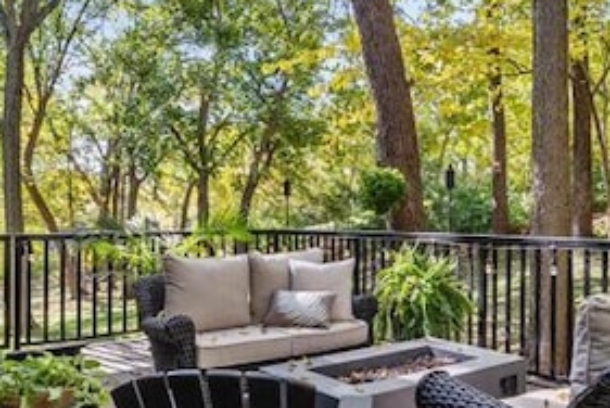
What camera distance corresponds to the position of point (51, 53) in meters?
14.2

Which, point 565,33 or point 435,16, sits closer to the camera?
point 565,33

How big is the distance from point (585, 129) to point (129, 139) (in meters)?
8.00

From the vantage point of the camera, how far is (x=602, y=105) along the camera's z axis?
405 inches

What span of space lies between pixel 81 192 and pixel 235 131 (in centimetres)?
520

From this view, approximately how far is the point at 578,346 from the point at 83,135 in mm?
14409

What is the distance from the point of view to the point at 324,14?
1261 cm

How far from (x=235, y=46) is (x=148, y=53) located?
155 cm

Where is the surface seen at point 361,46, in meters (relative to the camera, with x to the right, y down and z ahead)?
(0.59, -1.59, 7.31)

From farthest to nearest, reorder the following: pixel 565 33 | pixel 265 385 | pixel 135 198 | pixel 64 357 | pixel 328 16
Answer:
pixel 135 198
pixel 328 16
pixel 565 33
pixel 64 357
pixel 265 385

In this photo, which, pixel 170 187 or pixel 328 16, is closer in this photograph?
pixel 328 16

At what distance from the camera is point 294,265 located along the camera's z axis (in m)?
4.98

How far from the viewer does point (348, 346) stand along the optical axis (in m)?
4.71

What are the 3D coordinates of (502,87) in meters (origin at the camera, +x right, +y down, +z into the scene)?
(2.74, -1.61, 9.72)

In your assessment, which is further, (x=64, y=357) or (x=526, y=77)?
(x=526, y=77)

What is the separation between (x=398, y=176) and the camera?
6.29 meters

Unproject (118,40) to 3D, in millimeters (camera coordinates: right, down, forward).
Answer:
(-3204, -2880, 13407)

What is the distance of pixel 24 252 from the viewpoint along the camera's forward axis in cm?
623

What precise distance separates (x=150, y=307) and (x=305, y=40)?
8.52 meters

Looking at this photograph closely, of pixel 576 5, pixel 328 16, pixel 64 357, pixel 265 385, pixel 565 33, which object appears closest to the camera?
pixel 265 385

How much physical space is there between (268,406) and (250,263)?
3097 millimetres

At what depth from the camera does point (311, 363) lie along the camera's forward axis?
3.61m

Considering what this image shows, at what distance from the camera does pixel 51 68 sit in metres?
14.3
